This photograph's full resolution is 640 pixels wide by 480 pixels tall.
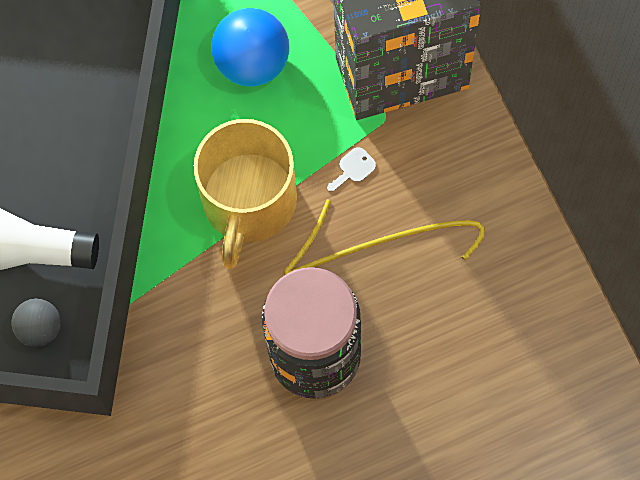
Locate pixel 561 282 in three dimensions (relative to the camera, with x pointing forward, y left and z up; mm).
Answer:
(1428, -202, -36)

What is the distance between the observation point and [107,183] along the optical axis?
146.1 cm

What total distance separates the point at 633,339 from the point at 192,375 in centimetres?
82.8

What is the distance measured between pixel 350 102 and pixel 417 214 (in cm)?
11.6

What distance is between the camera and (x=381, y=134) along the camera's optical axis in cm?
147.3

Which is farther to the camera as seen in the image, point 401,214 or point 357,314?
point 401,214

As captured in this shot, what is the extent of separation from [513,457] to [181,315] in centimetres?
29.8

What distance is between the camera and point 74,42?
150.3 centimetres

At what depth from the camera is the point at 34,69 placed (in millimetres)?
1496

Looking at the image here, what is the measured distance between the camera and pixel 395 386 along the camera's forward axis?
140.3 centimetres

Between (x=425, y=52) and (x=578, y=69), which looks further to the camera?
(x=578, y=69)

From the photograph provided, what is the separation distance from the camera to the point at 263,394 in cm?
140.4

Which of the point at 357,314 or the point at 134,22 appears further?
the point at 134,22

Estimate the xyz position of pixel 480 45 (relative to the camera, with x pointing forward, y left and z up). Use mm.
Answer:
(2201, -207, 251)

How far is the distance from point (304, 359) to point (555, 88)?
2.517 feet

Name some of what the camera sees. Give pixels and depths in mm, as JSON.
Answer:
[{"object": "key", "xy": [354, 168], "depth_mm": 1461}, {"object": "jar", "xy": [312, 332], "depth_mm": 1278}]

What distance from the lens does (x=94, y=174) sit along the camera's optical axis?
4.802 feet

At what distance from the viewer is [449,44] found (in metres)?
1.38
